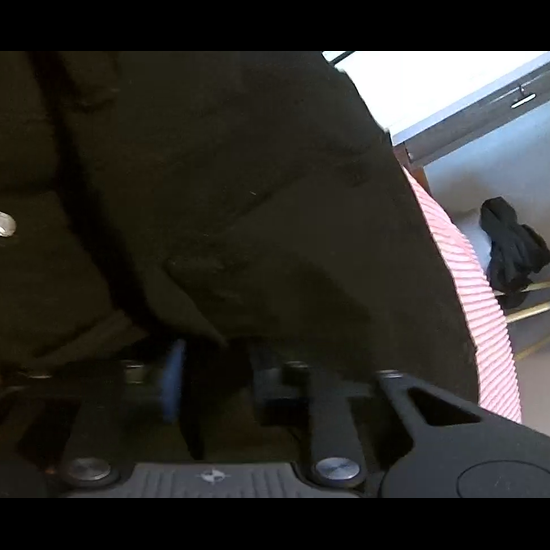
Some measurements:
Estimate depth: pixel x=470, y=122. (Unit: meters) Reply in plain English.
Looking through the camera, pixel x=470, y=122 is about 2.53 m away.
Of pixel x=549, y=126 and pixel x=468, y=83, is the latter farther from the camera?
No.
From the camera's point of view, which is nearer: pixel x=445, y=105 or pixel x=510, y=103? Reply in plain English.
When pixel x=445, y=105 and pixel x=510, y=103 are compared by distance to the camera, the closer is pixel x=445, y=105.
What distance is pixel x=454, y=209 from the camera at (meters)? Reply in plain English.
The estimated depth of pixel x=454, y=209 from the camera is 2.40 m.
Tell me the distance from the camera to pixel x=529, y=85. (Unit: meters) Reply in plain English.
The depth at pixel x=529, y=85 is 2.28 m.
